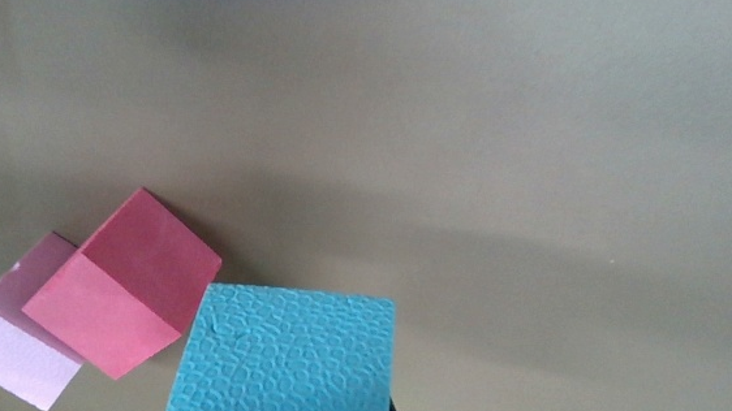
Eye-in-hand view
How broad is the pink block @ [125, 294]? Report lengths in cm.

8.2 centimeters.

i need the depth for the pink block @ [125, 294]
Report lengths in cm.

22.4 centimeters.

